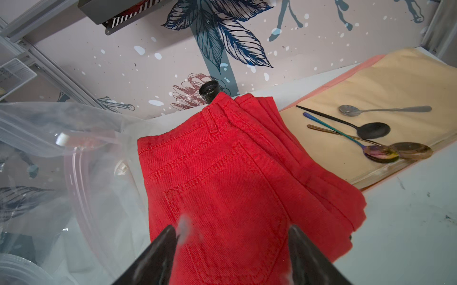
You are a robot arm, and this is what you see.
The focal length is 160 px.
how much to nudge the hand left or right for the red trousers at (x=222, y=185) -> About 0.4 inches to the left.
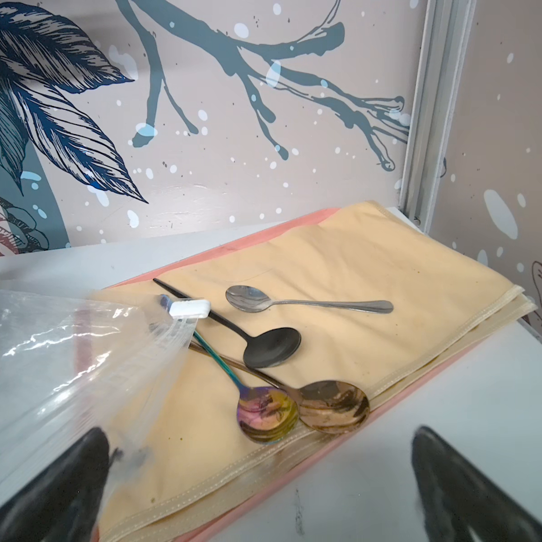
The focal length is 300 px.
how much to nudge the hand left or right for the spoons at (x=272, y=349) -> About 0.5 inches to the right.
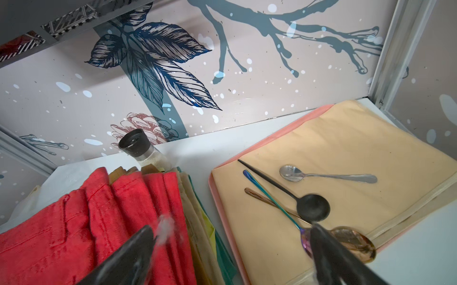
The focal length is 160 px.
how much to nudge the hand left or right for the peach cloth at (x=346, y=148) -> About 9.7 inches to the right.
